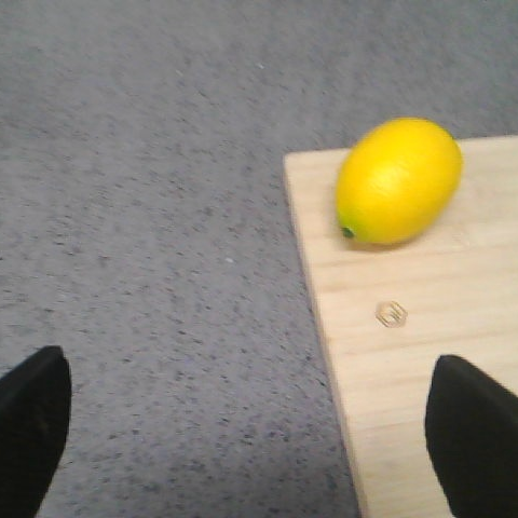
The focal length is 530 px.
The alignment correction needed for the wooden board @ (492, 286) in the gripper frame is 0.146 metres to the right and 0.068 metres down.
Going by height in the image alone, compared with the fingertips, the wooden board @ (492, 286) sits higher.
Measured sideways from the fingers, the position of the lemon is 0.083 metres to the right.
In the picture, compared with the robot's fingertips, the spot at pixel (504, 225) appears higher.
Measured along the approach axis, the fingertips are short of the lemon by 0.189 metres.
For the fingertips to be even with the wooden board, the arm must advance 0.191 metres.
